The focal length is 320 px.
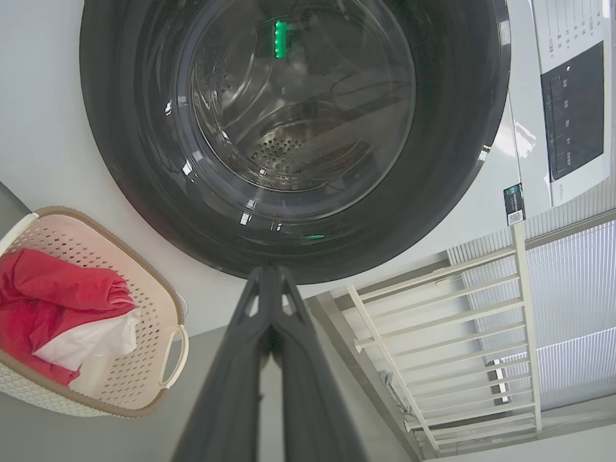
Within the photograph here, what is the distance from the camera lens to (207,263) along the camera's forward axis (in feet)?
1.452

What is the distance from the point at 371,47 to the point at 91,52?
1.004 ft

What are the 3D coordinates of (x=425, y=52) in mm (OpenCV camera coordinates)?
(123, -187, 337)

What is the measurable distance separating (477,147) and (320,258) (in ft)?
0.773

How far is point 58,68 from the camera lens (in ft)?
1.097

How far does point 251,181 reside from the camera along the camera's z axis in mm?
448

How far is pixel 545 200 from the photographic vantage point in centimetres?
47.6

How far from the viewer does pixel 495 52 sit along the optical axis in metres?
0.322

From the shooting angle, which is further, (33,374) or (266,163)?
(266,163)

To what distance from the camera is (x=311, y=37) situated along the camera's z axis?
35.6cm

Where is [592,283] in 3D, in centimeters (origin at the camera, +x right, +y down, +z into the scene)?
(115.1, 21.4, 137.5)

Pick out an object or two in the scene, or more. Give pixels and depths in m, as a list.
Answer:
- white railing [446, 316]: 1.465 m
- door [128, 129]: 0.355 m

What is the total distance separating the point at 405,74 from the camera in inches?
13.99

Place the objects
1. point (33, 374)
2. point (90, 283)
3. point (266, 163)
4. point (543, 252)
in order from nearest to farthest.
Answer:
point (33, 374) < point (90, 283) < point (266, 163) < point (543, 252)

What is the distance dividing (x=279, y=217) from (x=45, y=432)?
0.426 m

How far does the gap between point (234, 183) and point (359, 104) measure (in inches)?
7.73

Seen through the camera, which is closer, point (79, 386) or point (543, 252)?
point (79, 386)

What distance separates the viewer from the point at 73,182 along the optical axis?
0.412m
